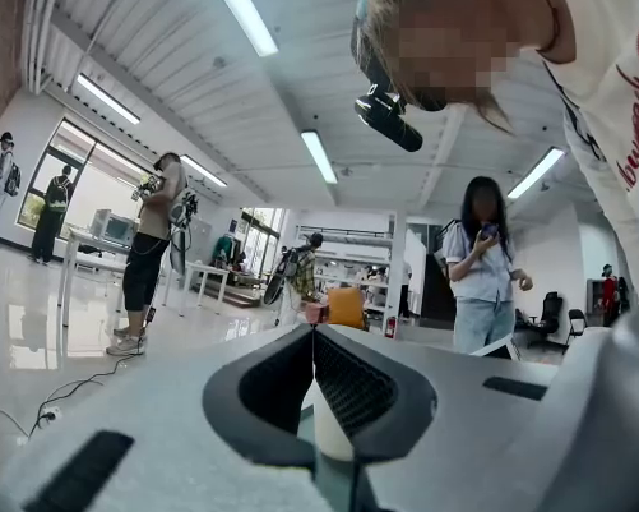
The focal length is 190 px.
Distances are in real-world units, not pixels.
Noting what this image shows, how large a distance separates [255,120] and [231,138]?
2.408 feet

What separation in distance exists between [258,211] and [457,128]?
4913 millimetres

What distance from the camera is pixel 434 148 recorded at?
2.30 m

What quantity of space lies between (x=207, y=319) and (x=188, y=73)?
133.40 inches

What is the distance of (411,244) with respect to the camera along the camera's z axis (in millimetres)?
6308

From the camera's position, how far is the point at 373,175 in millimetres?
3285

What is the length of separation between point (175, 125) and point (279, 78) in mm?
2001

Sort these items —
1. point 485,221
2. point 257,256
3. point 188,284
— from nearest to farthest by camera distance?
point 485,221 < point 188,284 < point 257,256

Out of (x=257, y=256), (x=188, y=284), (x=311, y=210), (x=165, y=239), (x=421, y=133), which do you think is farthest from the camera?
(x=257, y=256)

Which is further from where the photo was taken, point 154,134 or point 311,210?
point 311,210

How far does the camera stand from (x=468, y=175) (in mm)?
2643

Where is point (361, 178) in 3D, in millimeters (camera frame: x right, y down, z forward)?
(815, -1470, 3436)

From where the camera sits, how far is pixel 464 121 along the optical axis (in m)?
1.68

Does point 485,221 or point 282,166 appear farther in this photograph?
point 282,166

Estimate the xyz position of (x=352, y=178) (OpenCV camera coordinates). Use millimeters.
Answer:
(649, -1485, 3478)

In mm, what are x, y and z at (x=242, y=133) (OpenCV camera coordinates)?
(-1229, -1946, 2573)

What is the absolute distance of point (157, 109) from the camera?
1810 millimetres

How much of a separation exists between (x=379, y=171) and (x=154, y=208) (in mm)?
3261

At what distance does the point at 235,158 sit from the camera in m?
3.34

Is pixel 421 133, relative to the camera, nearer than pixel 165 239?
No

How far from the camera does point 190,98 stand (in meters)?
1.83

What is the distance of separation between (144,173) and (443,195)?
22.442ft

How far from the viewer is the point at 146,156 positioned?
3.08m
